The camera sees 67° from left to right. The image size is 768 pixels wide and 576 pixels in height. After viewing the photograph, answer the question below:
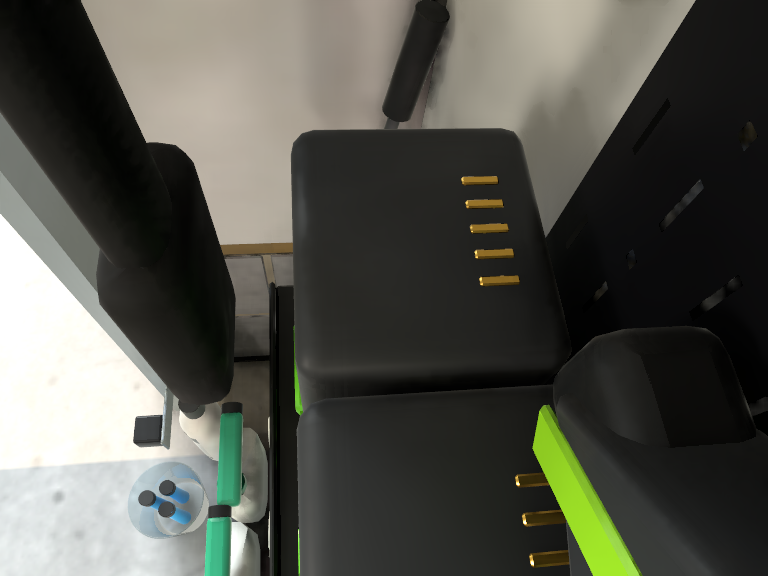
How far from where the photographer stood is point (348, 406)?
0.497 feet

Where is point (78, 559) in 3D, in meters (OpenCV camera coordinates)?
(-0.486, 0.432, 0.929)

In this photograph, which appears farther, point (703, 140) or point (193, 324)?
point (193, 324)

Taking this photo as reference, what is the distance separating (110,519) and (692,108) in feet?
3.48

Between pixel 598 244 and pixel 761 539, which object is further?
pixel 598 244

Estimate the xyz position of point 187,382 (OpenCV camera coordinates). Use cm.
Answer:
(-8.5, 4.1, 25.2)

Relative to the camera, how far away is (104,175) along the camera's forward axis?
0.476ft

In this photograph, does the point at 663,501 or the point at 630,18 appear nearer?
the point at 663,501

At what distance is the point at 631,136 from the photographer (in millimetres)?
162

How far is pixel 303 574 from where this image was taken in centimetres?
13.6

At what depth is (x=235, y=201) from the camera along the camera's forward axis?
65.8 cm

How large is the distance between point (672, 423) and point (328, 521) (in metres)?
0.08

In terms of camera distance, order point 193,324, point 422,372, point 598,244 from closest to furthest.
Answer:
point 422,372 → point 598,244 → point 193,324

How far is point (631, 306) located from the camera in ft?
0.54

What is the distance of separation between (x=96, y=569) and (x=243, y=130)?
2.527ft

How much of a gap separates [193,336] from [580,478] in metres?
0.15

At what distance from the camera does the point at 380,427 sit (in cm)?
14.9

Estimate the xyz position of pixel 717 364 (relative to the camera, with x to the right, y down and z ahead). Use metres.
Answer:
(0.065, 0.015, 0.114)

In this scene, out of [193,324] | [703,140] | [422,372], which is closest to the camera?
[703,140]

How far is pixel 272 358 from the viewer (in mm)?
290

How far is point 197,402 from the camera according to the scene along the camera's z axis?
0.917 ft

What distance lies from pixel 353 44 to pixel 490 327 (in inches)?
15.08

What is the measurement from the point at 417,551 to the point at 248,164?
52.4 centimetres
